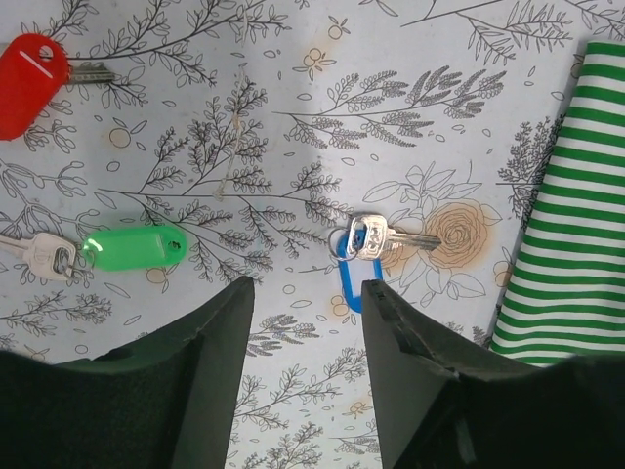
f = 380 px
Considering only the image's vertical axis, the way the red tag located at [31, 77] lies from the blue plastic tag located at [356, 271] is up.
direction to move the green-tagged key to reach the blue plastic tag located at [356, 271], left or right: right
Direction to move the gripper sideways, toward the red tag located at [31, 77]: left.
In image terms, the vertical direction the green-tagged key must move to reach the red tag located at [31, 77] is up.
